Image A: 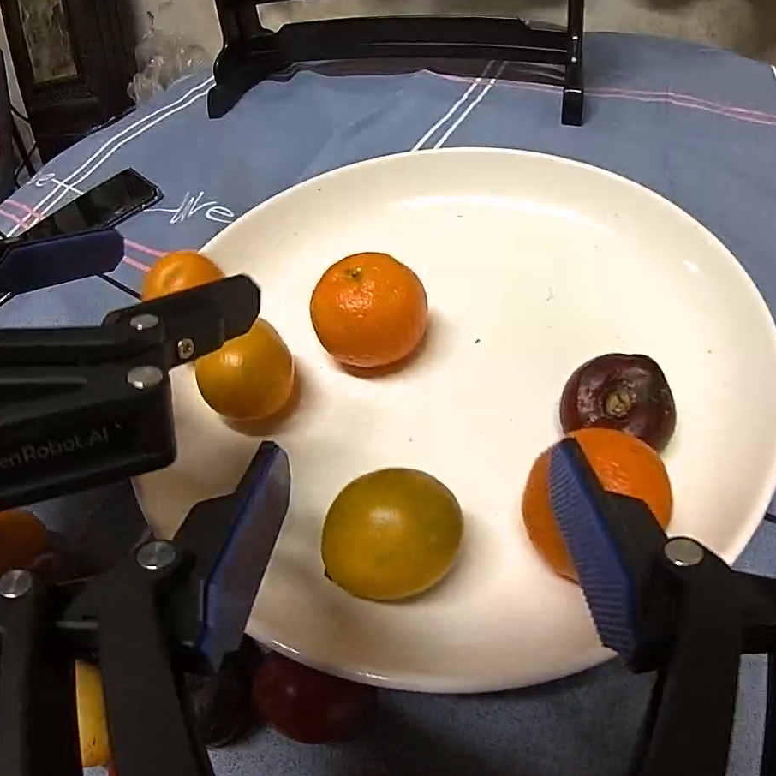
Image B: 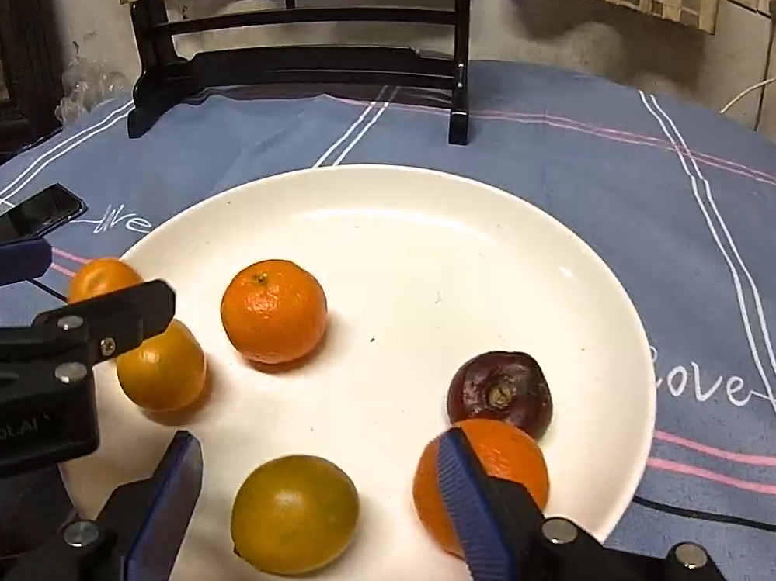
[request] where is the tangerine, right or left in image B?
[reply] Left.
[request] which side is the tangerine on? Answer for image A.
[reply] Left.
